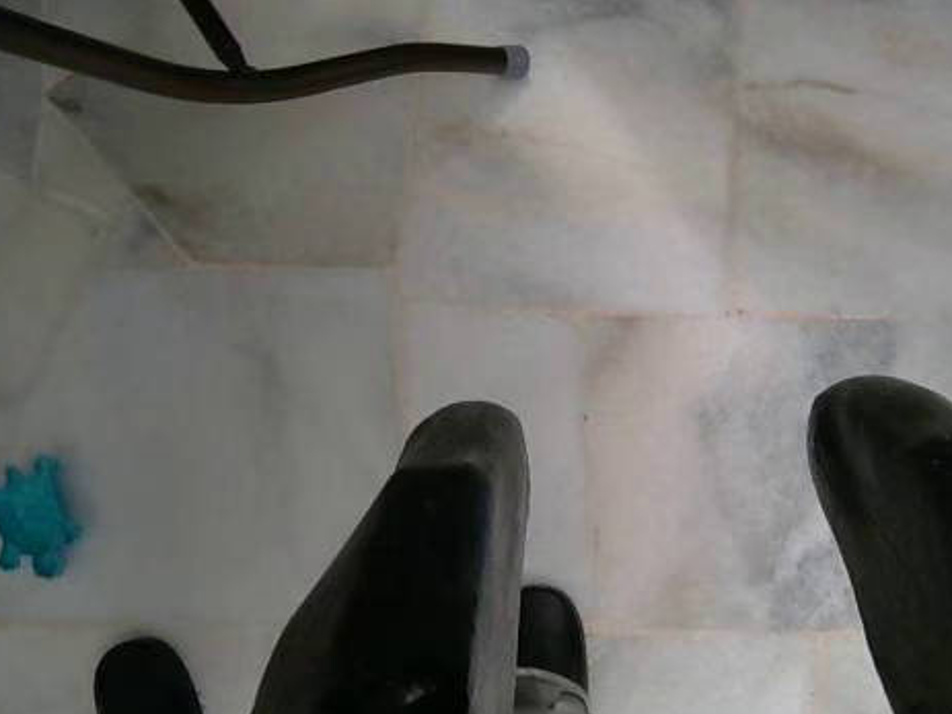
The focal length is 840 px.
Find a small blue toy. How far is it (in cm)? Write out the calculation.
Pixel: (29, 513)
Edge pixels: (9, 466), (45, 577)
Apparent size = sqrt((45 - 9)**2 + (577 - 466)**2) = 117 px
Real size ~ 9.1 cm
Depth = focal length * real size / apparent size = 840 * 9.1 / 117 = 65.3 cm
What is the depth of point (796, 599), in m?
0.655
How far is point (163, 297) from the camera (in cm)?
67.9
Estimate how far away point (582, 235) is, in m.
0.693
